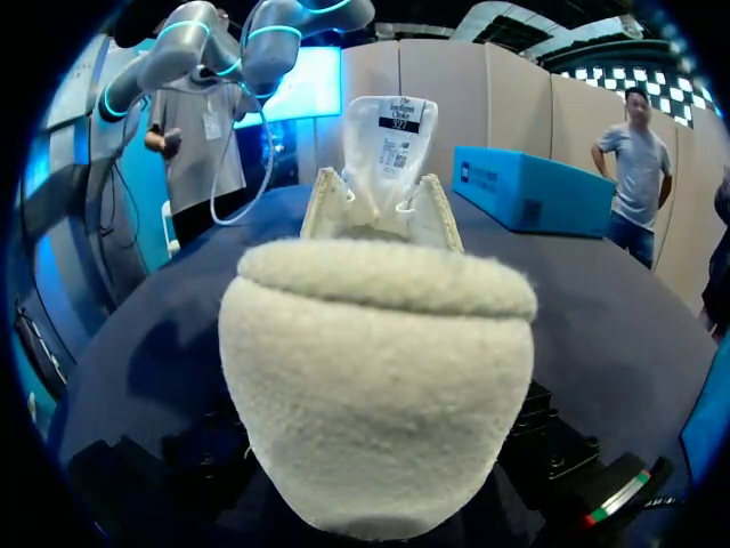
In this image, the depth of the spot at pixel (270, 110) is roughly 132 cm.
In the depth comparison of the spot at pixel (572, 200) and the spot at pixel (203, 381), the closer one is the spot at pixel (203, 381).
The vector from the spot at pixel (270, 110) to the spot at pixel (396, 182) has a length of 187 cm.
Between the spot at pixel (487, 193) and the spot at pixel (396, 182), the one that comes first in depth is the spot at pixel (396, 182).
